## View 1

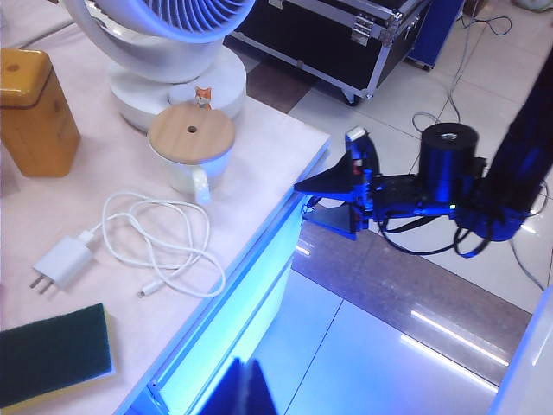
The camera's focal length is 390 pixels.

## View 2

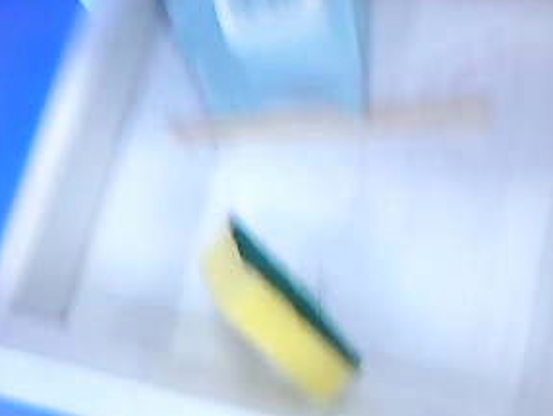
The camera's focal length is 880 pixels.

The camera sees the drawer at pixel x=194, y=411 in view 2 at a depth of 37.2 centimeters.
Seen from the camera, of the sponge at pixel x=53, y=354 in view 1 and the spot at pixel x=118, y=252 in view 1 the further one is the spot at pixel x=118, y=252 in view 1.
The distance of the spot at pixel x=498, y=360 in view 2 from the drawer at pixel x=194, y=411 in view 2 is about 19.3 centimeters.
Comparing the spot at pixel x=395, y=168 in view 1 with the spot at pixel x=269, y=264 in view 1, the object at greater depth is the spot at pixel x=395, y=168 in view 1.
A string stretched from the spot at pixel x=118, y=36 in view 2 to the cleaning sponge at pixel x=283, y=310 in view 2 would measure 22.4 centimeters.
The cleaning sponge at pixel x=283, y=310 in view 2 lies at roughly 40.6 centimeters from the camera.
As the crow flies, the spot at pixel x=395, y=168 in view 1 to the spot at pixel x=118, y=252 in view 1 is 142.4 centimeters.
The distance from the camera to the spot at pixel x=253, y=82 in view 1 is 194.2 centimeters.
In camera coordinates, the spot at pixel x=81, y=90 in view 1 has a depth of 62.8 centimeters.
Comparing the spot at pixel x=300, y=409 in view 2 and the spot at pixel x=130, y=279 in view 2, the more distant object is the spot at pixel x=130, y=279 in view 2.
